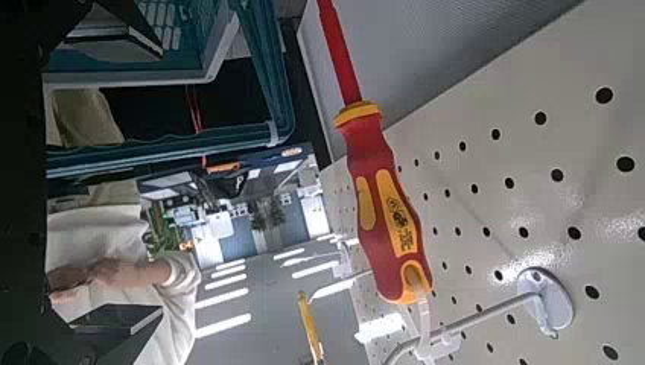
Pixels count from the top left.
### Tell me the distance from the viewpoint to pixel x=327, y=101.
About 520 millimeters

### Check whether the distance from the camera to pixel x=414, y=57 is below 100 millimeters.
No

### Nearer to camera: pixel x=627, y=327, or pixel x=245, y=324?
Pixel x=627, y=327

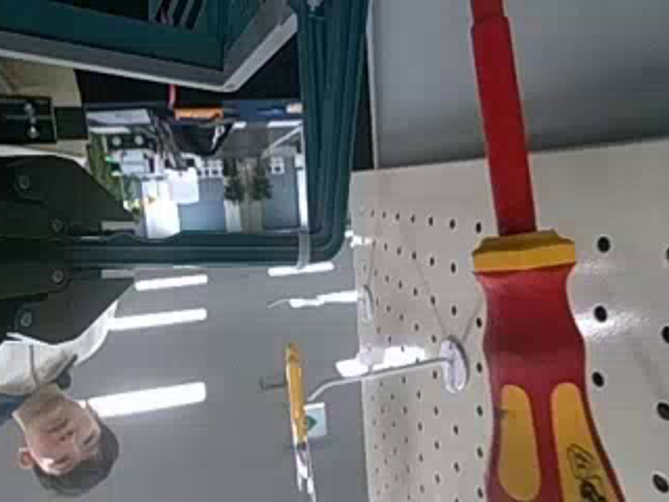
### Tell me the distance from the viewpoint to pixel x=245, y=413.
About 3009 millimeters

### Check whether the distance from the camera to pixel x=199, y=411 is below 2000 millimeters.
No

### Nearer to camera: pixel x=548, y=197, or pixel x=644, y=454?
Pixel x=644, y=454

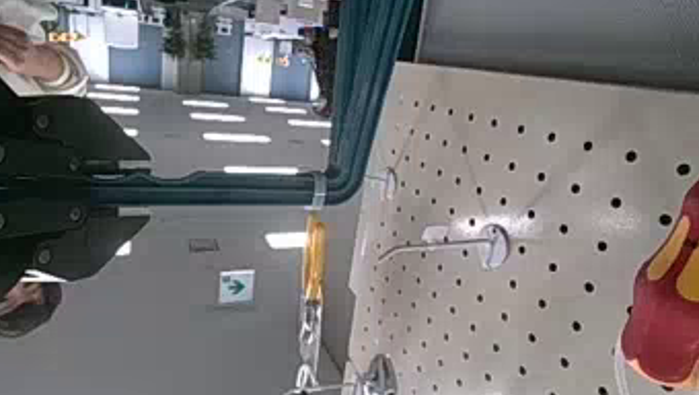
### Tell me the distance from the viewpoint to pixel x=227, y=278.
About 3047 millimeters

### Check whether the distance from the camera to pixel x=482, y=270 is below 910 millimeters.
Yes

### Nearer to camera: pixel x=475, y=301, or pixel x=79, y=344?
Pixel x=475, y=301

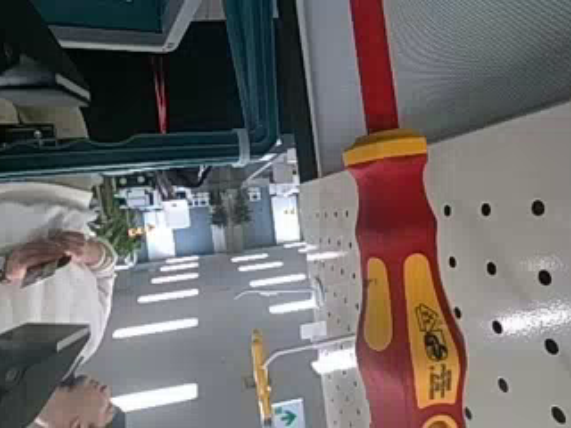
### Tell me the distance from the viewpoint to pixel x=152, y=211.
About 5051 millimeters

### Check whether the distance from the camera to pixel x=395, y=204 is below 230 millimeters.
Yes

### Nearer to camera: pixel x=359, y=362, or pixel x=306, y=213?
Pixel x=359, y=362

